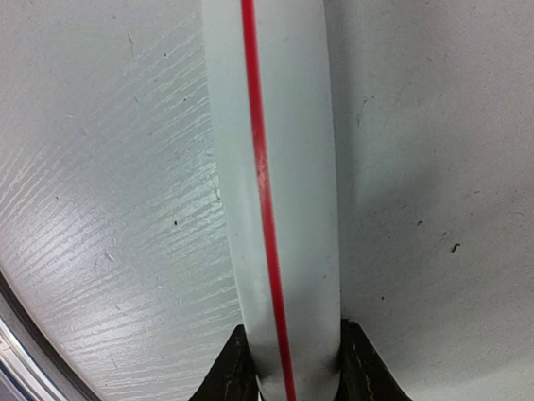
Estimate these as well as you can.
Query: lateral offset of the white pipe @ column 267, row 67 from the gripper fingers (cm)? Positive means right.
Result: -0.8
Query: How far does the hand have to reach forward to get level with the white pipe (cm)?
Result: 0.7
Query: Based on the wrist camera, what up or down move of the end effector aligns it with the white pipe (cm)? Use signs: + is down.
Result: -7.8
